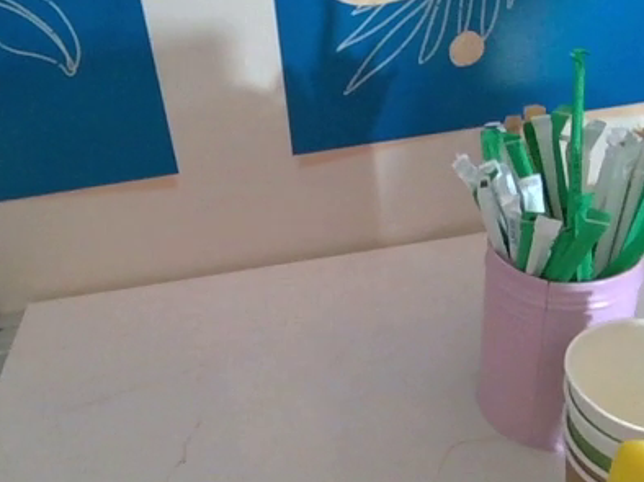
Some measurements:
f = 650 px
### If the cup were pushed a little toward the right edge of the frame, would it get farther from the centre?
yes

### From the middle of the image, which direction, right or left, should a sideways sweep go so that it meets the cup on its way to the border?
right

